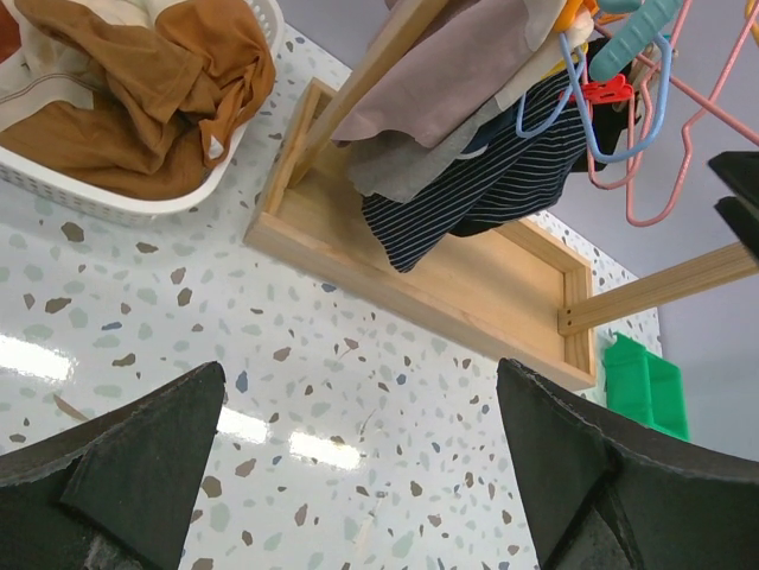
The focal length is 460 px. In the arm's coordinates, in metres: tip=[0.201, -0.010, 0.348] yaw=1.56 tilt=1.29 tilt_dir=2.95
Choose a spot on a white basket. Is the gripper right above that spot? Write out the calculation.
White basket: pixel (88, 198)
Where the gripper would land: (165, 437)
Error right in the picture ~ -0.101 m
Error up in the picture ~ 0.170 m
Picture right, in the arm's axes = (cos(yaw), sin(yaw)) = (cos(1.56), sin(1.56)) = (0.011, 1.000)
Picture up, in the arm's axes = (-sin(yaw), cos(yaw)) = (-1.000, 0.011)
Move = error right * picture right + error up * picture up = -0.101 * (0.011, 1.000) + 0.170 * (-1.000, 0.011) = (-0.171, -0.099) m
Goal = tip + move = (0.201, -0.010) + (-0.171, -0.099) = (0.030, -0.109) m
Length of the move = sqrt((-0.171)**2 + (-0.099)**2) = 0.198 m
Lined up (within 0.02 m)? 0.198 >= 0.02, so no
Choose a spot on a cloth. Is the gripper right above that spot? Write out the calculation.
Cloth: pixel (476, 48)
Where the gripper would land: (165, 437)
Error right in the picture ~ 0.099 m
Error up in the picture ~ 0.233 m
Picture right, in the arm's axes = (cos(yaw), sin(yaw)) = (cos(1.56), sin(1.56)) = (0.011, 1.000)
Picture up, in the arm's axes = (-sin(yaw), cos(yaw)) = (-1.000, 0.011)
Move = error right * picture right + error up * picture up = 0.099 * (0.011, 1.000) + 0.233 * (-1.000, 0.011) = (-0.232, 0.102) m
Goal = tip + move = (0.201, -0.010) + (-0.232, 0.102) = (-0.031, 0.092) m
Length of the move = sqrt((-0.232)**2 + 0.102**2) = 0.253 m
Lined up (within 0.02 m)? 0.253 >= 0.02, so no
